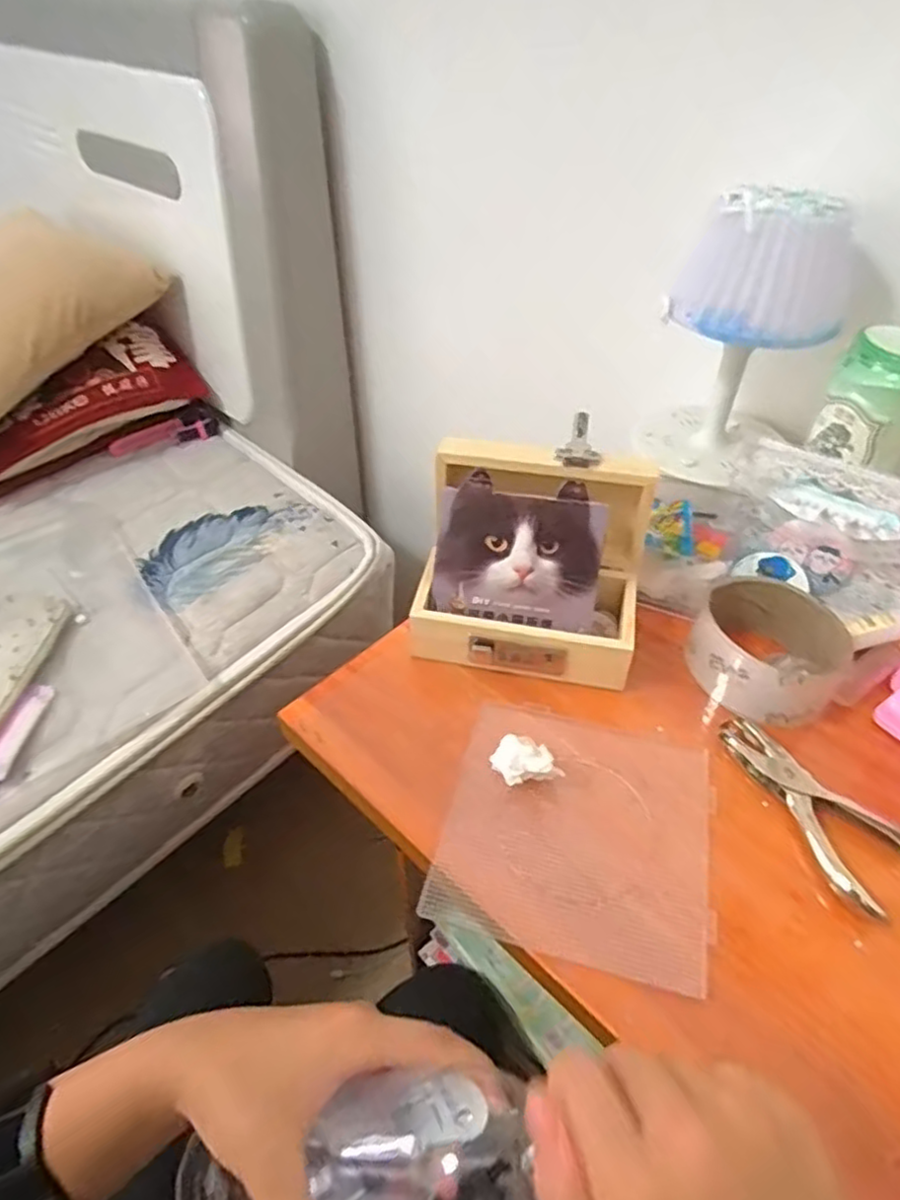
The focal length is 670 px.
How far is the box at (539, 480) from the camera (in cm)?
44.9
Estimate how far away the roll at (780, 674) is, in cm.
44.1
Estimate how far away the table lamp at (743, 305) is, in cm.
48.8
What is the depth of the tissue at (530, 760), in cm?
38.9
